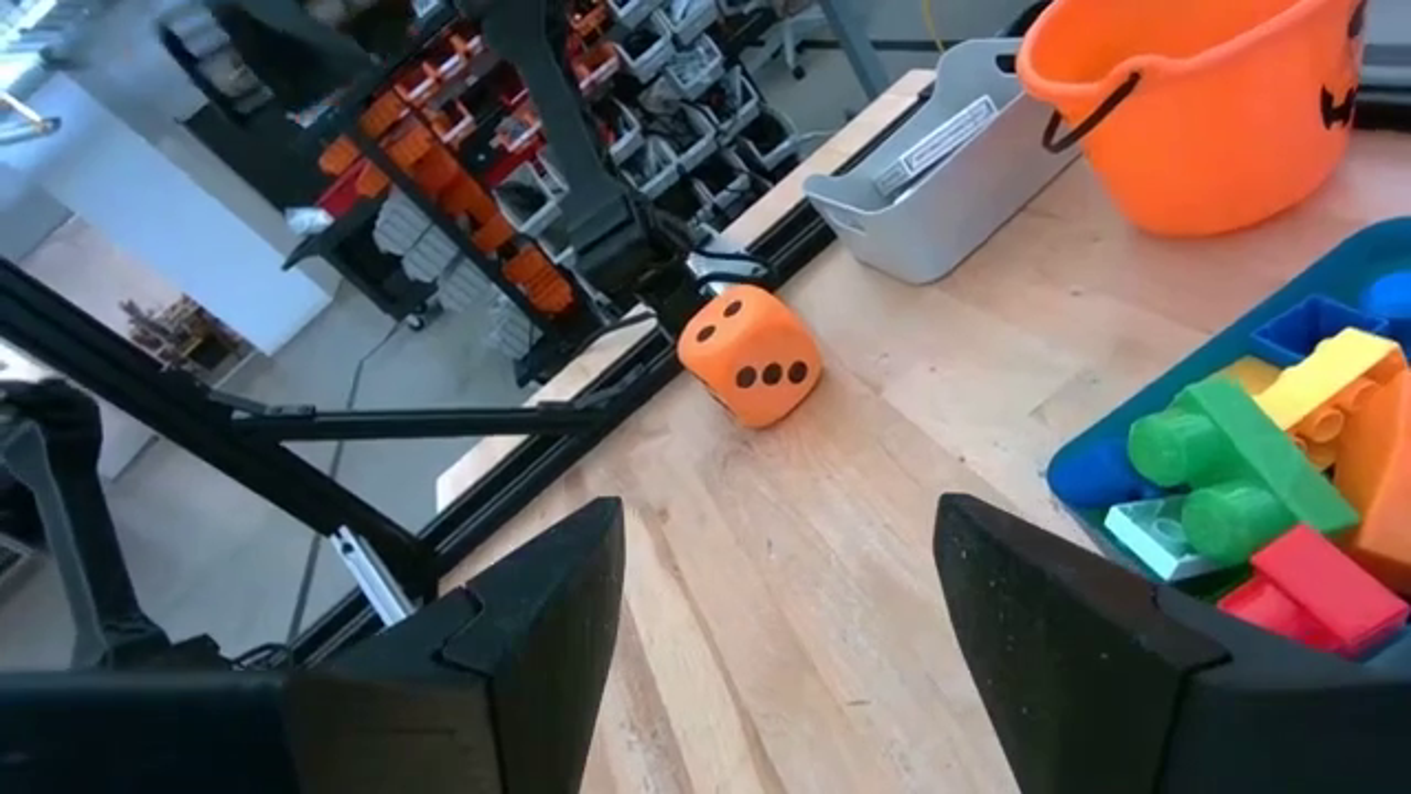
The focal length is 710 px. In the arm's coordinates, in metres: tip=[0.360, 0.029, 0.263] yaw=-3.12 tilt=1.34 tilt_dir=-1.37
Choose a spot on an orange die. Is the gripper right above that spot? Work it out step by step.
Orange die: pixel (746, 349)
Where the gripper would land: below the picture
Gap right in the picture ≈ -0.108 m
Gap up in the picture ≈ 0.354 m
Picture right, in the arm's axes = (cos(yaw), sin(yaw)) = (cos(-3.12), sin(-3.12)) = (-1.000, -0.022)
Picture up, in the arm's axes = (-sin(yaw), cos(yaw)) = (0.022, -1.000)
Move = gap right * picture right + gap up * picture up = -0.108 * (-1.000, -0.022) + 0.354 * (0.022, -1.000) = (0.116, -0.352) m
Goal = tip + move = (0.360, 0.029) + (0.116, -0.352) = (0.476, -0.323) m
Length of the move = sqrt(0.116^2 + (-0.352)^2) = 0.371 m
Lined up (within 0.02 m)? 0.371 >= 0.02, so no
